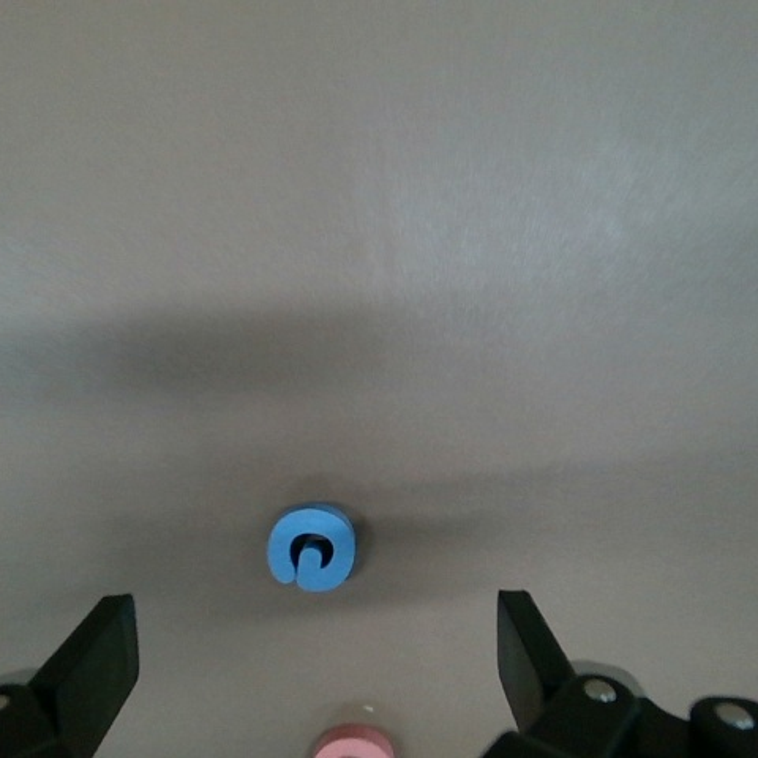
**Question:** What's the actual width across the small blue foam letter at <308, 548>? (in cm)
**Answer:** 3.1 cm

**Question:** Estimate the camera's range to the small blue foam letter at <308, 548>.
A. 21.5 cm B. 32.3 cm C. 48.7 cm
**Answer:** A

